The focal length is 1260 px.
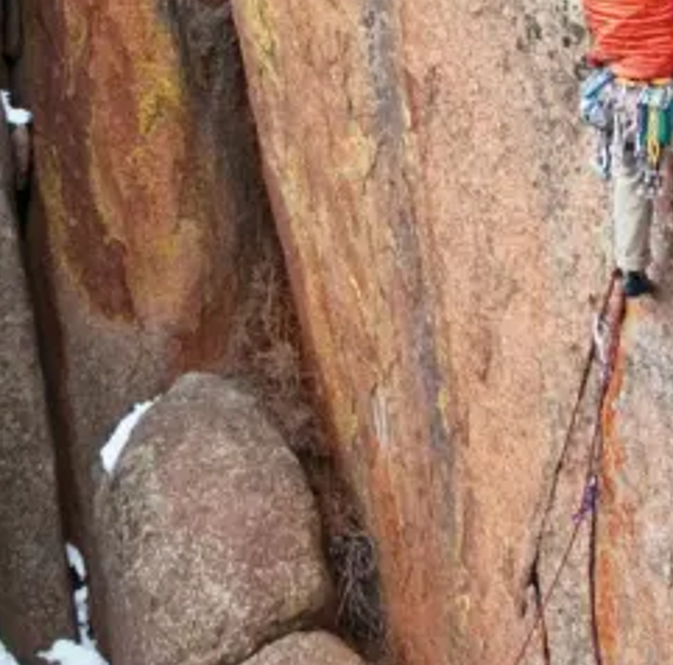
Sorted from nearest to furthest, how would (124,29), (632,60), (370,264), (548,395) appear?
(632,60)
(548,395)
(370,264)
(124,29)

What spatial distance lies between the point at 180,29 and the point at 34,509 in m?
3.92

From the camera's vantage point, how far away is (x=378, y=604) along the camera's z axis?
8993mm

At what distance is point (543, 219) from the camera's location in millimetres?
5858

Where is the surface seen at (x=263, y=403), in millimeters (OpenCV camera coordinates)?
(-544, 525, 9835)

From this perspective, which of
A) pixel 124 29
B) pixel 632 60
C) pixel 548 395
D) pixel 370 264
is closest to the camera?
pixel 632 60

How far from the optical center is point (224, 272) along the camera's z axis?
10185 millimetres

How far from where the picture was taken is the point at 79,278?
34.2 feet

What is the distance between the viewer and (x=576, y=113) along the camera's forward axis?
546 centimetres

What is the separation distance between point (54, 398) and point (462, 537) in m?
4.40

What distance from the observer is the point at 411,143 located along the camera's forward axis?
702 cm

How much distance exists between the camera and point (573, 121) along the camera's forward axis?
18.0 ft

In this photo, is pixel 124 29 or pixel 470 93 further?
pixel 124 29

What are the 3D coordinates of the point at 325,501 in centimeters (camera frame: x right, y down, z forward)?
(-7, 122, 949)

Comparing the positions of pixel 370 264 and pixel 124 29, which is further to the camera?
pixel 124 29

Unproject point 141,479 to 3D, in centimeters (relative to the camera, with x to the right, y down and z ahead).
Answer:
(-139, 103, 939)

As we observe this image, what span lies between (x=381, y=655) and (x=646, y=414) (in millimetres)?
4098

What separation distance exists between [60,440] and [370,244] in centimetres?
377

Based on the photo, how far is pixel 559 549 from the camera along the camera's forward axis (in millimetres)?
6231

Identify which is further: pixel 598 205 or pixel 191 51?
pixel 191 51

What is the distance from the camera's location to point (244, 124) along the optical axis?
1015 centimetres

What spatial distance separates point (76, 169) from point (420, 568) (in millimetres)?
4388

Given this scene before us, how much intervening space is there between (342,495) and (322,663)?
4.64 ft
